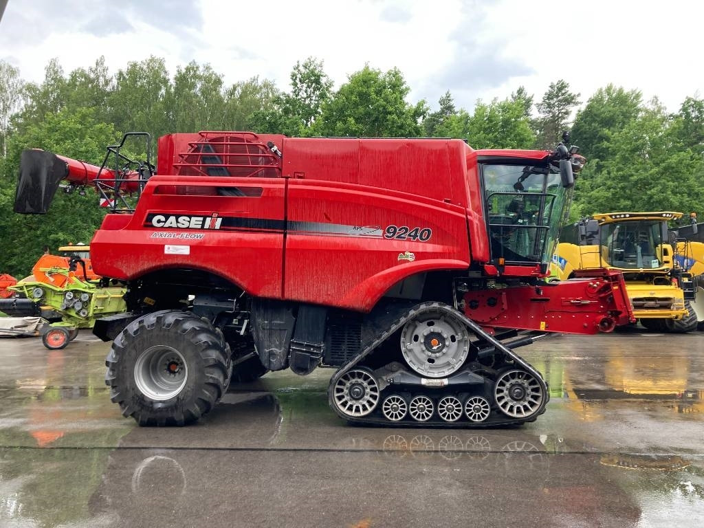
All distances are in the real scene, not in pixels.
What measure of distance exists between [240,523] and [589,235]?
6.21 meters

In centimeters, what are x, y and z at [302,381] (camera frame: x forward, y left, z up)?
(798, 71, -170)

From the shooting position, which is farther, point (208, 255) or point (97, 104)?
point (97, 104)

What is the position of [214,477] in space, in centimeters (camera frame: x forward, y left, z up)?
(424, 107, -165)

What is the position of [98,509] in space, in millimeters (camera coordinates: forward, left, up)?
(3676, 1698, -1647)

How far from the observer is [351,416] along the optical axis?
215 inches

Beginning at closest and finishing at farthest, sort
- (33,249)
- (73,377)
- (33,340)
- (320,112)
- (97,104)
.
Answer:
(73,377)
(33,340)
(33,249)
(320,112)
(97,104)

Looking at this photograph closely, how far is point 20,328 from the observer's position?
544 inches

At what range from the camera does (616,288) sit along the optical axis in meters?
6.09

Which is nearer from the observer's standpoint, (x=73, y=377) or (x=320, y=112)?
(x=73, y=377)

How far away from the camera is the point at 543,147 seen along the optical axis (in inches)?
1996

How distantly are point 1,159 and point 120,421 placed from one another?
25907 mm

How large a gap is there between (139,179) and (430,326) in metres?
3.70

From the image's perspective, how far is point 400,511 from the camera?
3.65 meters

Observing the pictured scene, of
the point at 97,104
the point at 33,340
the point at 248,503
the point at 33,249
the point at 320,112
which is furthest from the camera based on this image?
the point at 97,104

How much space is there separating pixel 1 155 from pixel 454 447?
35018 millimetres

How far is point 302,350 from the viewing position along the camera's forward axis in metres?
5.73

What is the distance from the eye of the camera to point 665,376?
8.20 m

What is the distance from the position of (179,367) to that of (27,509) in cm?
218

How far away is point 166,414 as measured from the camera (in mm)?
5531

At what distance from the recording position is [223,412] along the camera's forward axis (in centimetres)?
617

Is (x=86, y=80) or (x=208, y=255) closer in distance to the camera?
(x=208, y=255)

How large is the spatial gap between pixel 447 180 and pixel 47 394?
5800mm
